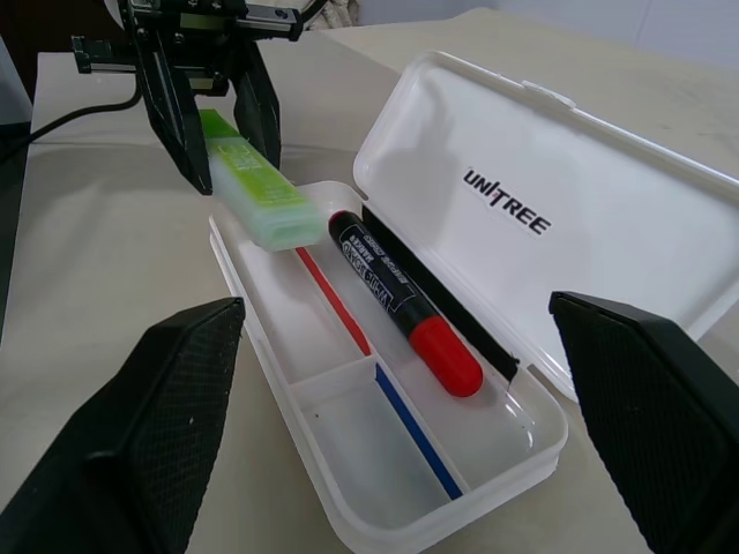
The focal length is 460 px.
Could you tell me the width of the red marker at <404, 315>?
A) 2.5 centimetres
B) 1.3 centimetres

B

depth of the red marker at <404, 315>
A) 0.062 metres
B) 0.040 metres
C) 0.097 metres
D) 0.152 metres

D

